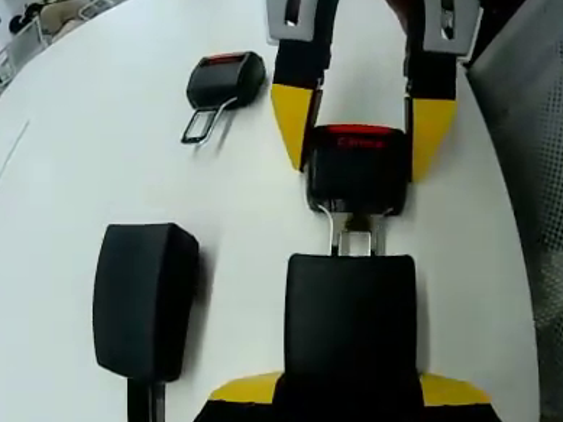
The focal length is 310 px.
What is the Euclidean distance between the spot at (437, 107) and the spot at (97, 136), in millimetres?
Somewhere around 271 mm.
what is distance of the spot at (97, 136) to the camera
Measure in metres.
About 0.24 m.
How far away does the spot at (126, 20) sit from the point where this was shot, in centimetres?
Its depth is about 41 cm.
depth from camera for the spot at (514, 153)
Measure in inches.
Around 7 in.
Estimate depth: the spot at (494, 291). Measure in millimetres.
122 mm or so.
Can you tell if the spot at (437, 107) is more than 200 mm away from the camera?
no
